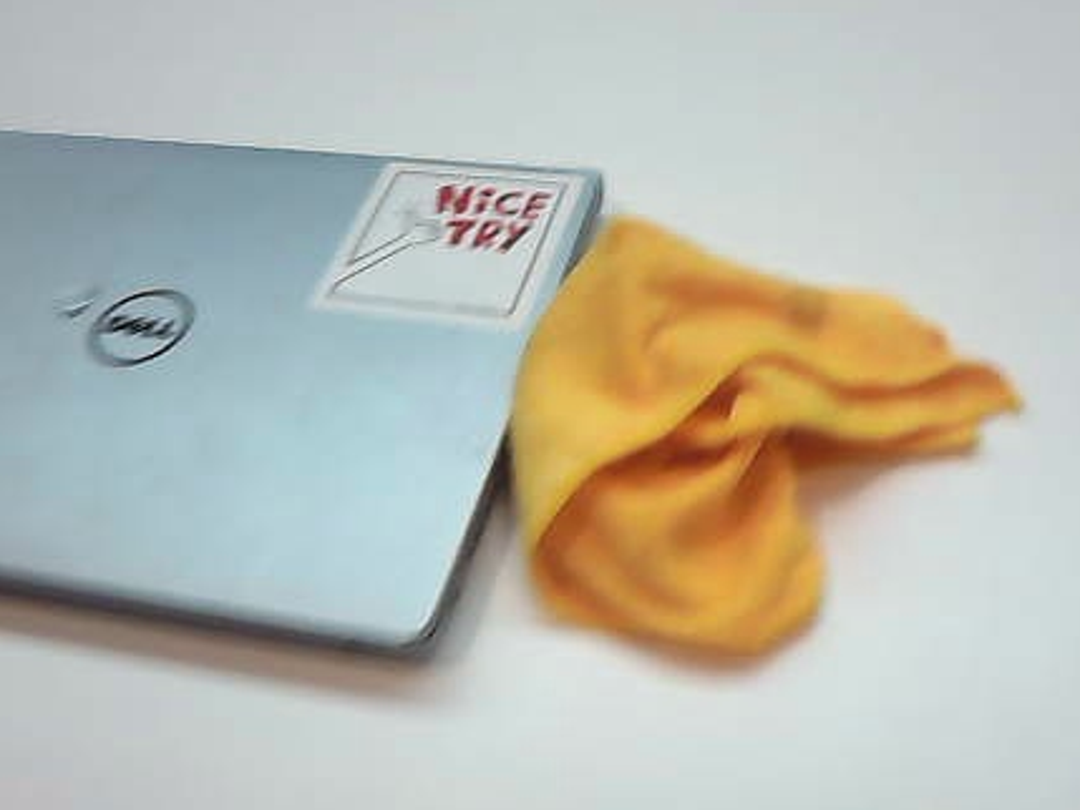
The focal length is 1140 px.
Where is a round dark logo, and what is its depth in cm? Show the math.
Location: (147, 325)
Edges: (92, 346), (192, 306)
Size in the image = sqrt((192 - 92)**2 + (346 - 306)**2) = 108 px
Actual size ~ 4.1 cm
Depth = focal length * actual size / size in the image = 1140 * 4.1 / 108 = 43.3 cm
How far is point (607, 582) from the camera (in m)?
0.37
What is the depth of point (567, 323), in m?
0.40
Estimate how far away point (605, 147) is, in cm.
52.1
